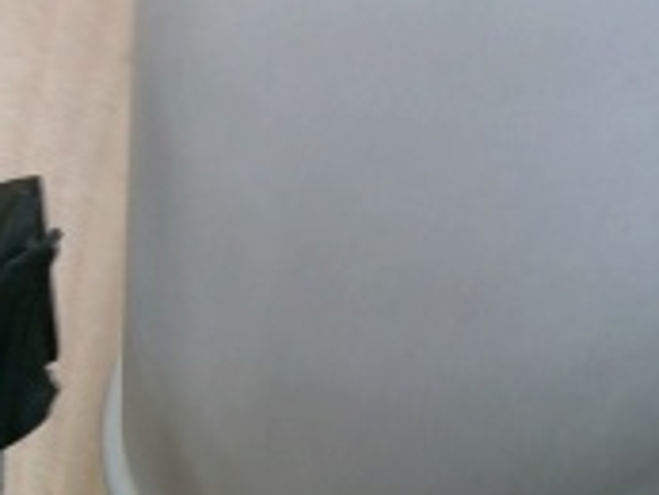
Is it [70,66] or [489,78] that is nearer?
[489,78]

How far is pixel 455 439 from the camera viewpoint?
0.193 ft

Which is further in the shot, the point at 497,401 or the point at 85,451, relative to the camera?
the point at 85,451

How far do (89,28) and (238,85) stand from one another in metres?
0.136

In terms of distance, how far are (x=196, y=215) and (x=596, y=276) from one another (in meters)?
0.028

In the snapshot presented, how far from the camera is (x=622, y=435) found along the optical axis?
6.2cm

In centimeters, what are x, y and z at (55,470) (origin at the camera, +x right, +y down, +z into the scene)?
(-5.0, 4.1, 15.2)

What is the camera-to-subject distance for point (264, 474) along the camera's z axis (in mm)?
65

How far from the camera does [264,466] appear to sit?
0.064m

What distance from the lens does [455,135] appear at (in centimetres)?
4.9

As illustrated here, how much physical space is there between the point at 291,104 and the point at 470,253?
0.015 meters

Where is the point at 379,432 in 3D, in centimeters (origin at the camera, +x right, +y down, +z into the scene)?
(0.3, 1.3, 5.9)

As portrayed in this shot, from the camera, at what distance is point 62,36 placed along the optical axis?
174 millimetres

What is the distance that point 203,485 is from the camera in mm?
70

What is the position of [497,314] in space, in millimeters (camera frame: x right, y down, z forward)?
(11, 4, 54)

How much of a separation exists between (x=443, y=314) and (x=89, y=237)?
123 mm

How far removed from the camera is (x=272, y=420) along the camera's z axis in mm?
62

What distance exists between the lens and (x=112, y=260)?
0.538 ft

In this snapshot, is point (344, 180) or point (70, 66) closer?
point (344, 180)

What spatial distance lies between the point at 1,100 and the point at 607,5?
0.148 m
